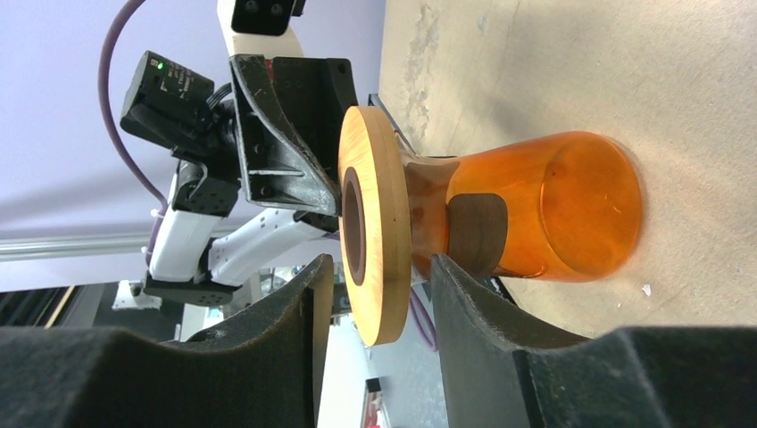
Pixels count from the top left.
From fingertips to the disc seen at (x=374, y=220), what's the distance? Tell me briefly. 1.6 centimetres away.
